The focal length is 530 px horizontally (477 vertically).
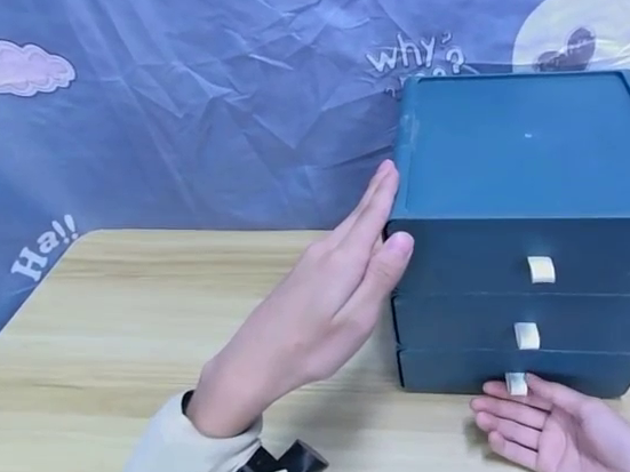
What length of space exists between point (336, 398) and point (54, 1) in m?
0.441

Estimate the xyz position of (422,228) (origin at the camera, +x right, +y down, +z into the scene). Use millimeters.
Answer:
(64, -5, 308)

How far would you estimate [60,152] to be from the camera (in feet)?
1.995

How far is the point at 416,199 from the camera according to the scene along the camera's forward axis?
12.94 inches

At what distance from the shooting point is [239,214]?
64.2 cm

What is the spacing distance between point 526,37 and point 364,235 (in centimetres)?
28.8

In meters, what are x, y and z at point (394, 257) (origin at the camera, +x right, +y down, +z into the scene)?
(0.044, 0.013, 0.286)

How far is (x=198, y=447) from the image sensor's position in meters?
0.271

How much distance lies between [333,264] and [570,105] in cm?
23.6

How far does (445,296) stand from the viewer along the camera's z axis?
352mm

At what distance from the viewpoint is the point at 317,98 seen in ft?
1.717

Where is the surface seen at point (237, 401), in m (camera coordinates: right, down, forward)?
(-0.039, 0.095, 0.276)

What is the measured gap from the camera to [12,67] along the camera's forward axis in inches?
21.22

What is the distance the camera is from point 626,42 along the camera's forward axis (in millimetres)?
428

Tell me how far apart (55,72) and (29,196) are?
0.168 m

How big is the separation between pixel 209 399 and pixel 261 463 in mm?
53

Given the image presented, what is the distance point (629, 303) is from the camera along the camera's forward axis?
1.064ft
